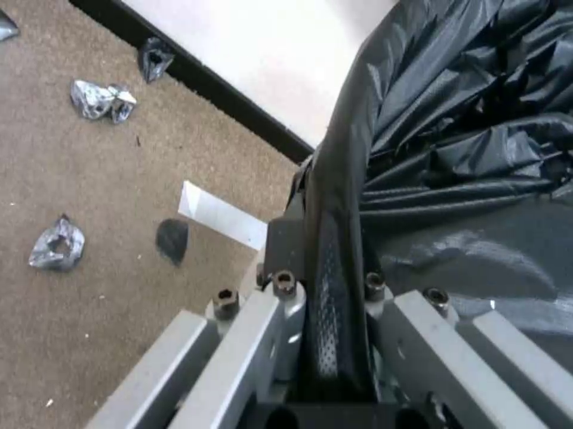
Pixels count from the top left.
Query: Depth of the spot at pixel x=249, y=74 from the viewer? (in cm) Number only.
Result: 57.0
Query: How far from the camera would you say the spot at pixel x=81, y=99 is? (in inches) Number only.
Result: 18.0
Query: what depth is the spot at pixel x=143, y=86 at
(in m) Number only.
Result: 0.532
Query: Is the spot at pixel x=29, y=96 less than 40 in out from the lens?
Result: yes
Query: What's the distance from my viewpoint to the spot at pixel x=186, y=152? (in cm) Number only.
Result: 54.7
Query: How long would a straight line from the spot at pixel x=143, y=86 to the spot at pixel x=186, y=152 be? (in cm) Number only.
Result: 11.7
